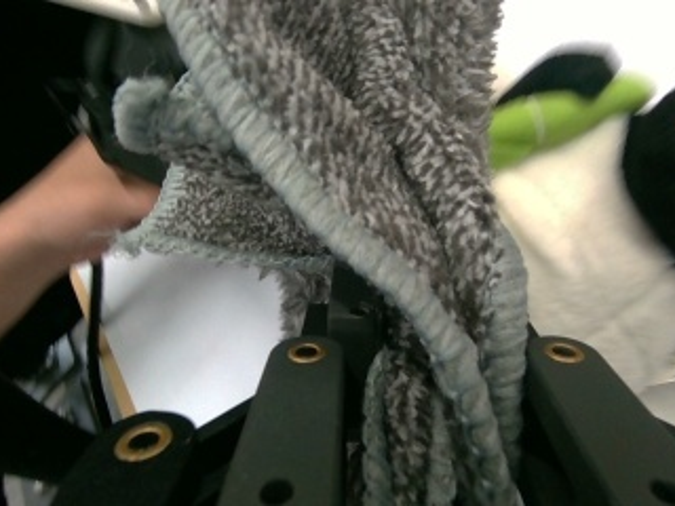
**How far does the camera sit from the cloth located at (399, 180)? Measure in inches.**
~3.2 in.

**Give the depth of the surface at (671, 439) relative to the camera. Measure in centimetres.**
~5.2 cm.

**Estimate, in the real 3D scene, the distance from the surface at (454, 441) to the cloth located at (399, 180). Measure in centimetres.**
~4.5 cm.

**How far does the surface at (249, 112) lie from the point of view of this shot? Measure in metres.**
~0.074 m.

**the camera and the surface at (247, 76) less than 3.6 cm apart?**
No.

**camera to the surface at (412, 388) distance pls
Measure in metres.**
~0.074 m.

